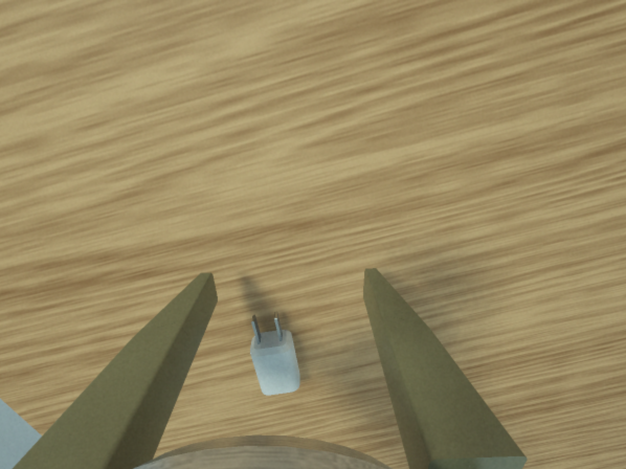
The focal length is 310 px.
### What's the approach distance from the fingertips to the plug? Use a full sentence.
Only counting the approach direction, the plug is forward of the fingertip plane by 0.5 cm.

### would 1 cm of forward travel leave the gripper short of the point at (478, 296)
Yes.

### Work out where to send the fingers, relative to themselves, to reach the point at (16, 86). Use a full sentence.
Using the gripper's own axes, the move from the fingertips to the point at (16, 86) is 10.7 cm left, 8.1 cm up and 2.2 cm forward.

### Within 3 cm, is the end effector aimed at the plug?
No.

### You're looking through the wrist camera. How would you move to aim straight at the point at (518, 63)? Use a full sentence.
Depth aside, aligning with the point at (518, 63) needs a move of 9.8 cm right and 8.9 cm up.

